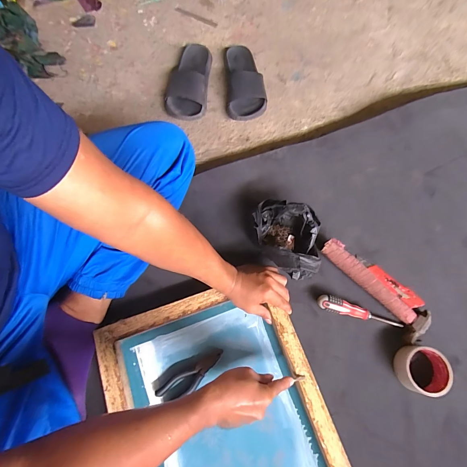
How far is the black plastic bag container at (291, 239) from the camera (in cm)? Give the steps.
Edge pixels: (295, 202), (296, 280)
Actual size parallel to the image plane ≈ 17.0 cm
Apparent size = √((296 - 295)² + (280 - 202)²) = 78 px
Focal length ≈ 280 px
Distance = focal length · actual size / apparent size = 280 · 17.0 / 78 = 61.0 cm
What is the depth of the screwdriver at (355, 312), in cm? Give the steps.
Edge pixels: (317, 298), (404, 325)
Actual size parallel to the image plane ≈ 19.5 cm
Apparent size = √((404 - 317)² + (325 - 298)²) = 91 px
Distance = focal length · actual size / apparent size = 280 · 19.5 / 91 = 60.0 cm
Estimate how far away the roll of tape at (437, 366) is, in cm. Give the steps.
Edge pixels: (394, 371), (453, 371)
Actual size parallel to the image plane ≈ 11.7 cm
Apparent size = 453 - 394 = 59 px
Distance = focal length · actual size / apparent size = 280 · 11.7 / 59 = 55.5 cm
